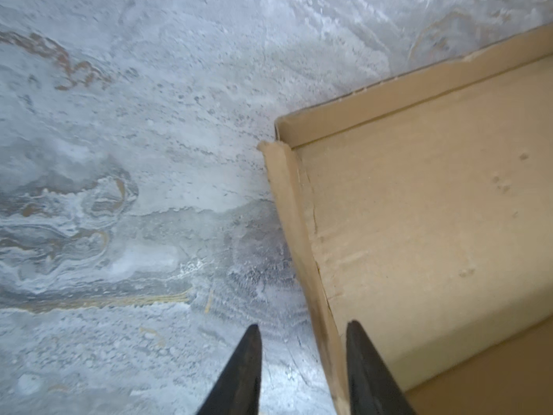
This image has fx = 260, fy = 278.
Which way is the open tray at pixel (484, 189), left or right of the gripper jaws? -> right
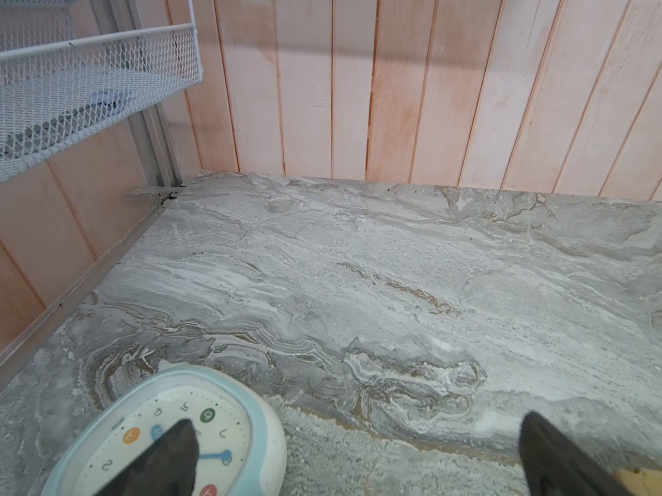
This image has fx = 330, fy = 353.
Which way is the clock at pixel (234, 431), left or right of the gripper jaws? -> left
